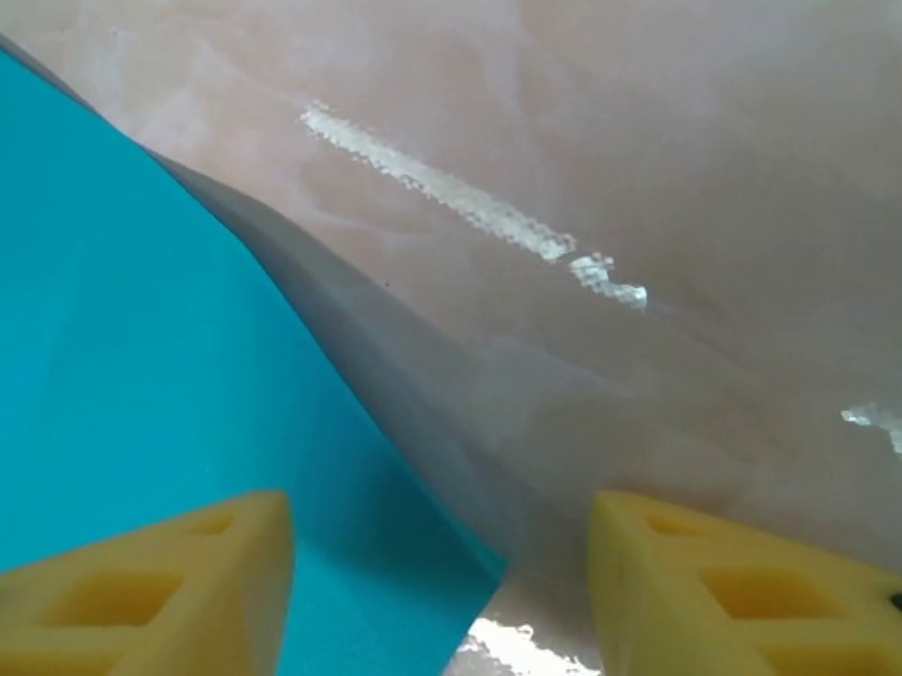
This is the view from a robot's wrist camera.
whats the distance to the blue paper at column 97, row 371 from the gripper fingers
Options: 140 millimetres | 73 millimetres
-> 73 millimetres
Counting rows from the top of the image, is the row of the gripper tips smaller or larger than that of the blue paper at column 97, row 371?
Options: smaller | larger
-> larger
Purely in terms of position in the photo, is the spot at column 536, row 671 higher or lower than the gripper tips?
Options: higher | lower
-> lower
